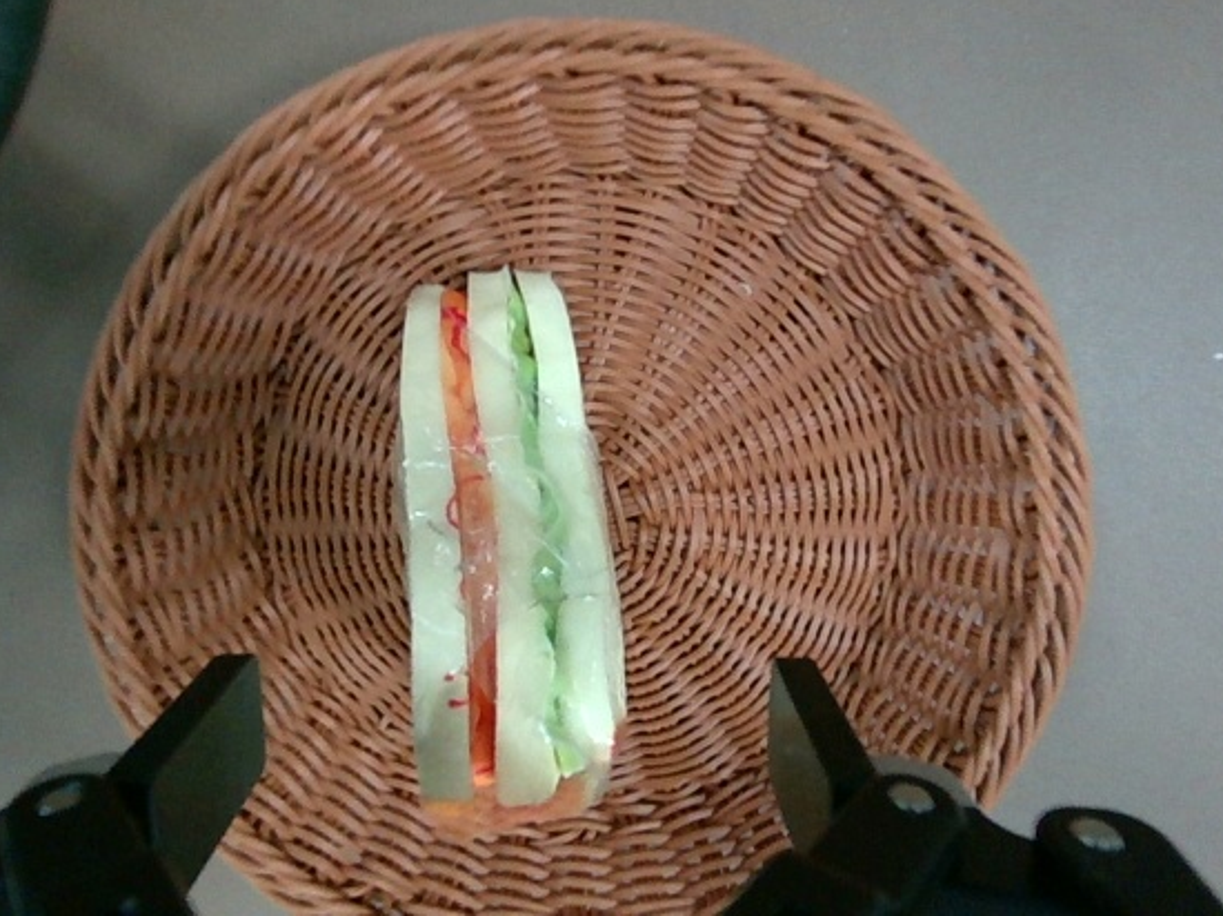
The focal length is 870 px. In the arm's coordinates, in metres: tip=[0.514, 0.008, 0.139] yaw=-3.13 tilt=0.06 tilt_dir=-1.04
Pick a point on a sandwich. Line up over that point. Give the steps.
Sandwich: at (505, 561)
Where the gripper would land: (538, 599)
Offset right in the image: about -0.009 m
Offset up in the image: about 0.007 m
Image right, in the arm's axes = (cos(yaw), sin(yaw)) = (cos(-3.13), sin(-3.13)) = (-1.000, -0.012)
Image up, in the arm's axes = (-sin(yaw), cos(yaw)) = (0.012, -1.000)
Move = offset right * image right + offset up * image up = -0.009 * (-1.000, -0.012) + 0.007 * (0.012, -1.000) = (0.009, -0.007) m
Goal = tip + move = (0.514, 0.008) + (0.009, -0.007) = (0.523, 0.001) m
Length of the move = sqrt(0.009^2 + (-0.007)^2) = 0.011 m
Already lined up (within 0.02 m)? 0.011 < 0.02, so yes
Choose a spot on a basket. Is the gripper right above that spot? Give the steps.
Basket: at (848, 361)
Where the gripper would land: (538, 599)
Offset right in the image: about 0.095 m
Offset up in the image: about 0.049 m
Image right, in the arm's axes = (cos(yaw), sin(yaw)) = (cos(-3.13), sin(-3.13)) = (-1.000, -0.012)
Image up, in the arm's axes = (-sin(yaw), cos(yaw)) = (0.012, -1.000)
Move = offset right * image right + offset up * image up = 0.095 * (-1.000, -0.012) + 0.049 * (0.012, -1.000) = (-0.094, -0.050) m
Goal = tip + move = (0.514, 0.008) + (-0.094, -0.050) = (0.420, -0.042) m
Length of the move = sqrt((-0.094)^2 + (-0.050)^2) = 0.106 m
Lined up (within 0.02 m)? 0.106 >= 0.02, so no
